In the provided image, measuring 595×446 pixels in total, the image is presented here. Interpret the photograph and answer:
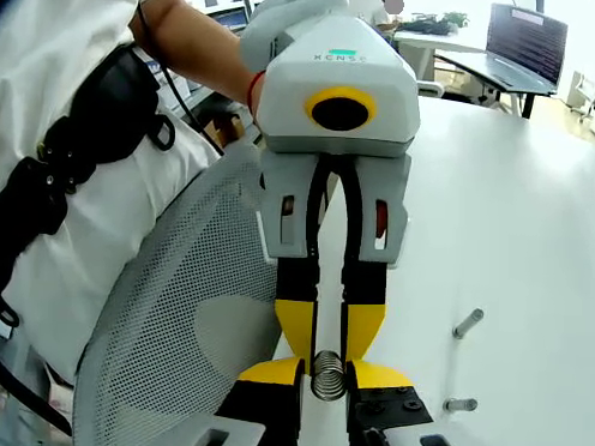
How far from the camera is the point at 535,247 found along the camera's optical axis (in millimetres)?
243

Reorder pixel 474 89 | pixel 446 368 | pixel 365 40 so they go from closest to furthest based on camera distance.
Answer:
pixel 365 40 < pixel 446 368 < pixel 474 89

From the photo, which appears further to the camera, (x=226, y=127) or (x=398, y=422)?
(x=226, y=127)

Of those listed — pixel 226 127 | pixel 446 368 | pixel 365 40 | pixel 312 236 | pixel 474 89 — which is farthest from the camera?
pixel 474 89

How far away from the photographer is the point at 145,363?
0.18 metres

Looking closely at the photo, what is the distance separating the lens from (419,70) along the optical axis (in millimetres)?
1543

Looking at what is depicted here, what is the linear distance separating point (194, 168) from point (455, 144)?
0.46m

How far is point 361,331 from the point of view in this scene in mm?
119

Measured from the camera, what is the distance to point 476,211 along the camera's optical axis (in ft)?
1.01

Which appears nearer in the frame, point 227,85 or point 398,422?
point 398,422

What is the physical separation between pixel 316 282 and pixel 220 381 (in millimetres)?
201

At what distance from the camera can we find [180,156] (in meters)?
0.23

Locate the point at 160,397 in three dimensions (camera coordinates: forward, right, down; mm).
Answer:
(177, -138, 164)

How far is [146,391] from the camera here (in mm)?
171

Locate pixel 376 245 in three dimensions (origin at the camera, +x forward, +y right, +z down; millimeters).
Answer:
(126, 40, 11)

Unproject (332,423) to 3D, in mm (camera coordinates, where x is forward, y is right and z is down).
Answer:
(189, 30, 194)

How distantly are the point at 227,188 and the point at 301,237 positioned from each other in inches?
6.89

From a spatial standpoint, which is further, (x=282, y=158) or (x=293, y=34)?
(x=282, y=158)

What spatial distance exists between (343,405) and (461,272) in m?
0.20

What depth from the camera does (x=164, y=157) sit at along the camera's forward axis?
0.680 feet

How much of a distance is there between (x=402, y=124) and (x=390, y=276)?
8.79 inches

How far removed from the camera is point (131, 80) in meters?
0.16

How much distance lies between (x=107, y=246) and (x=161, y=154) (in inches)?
3.78
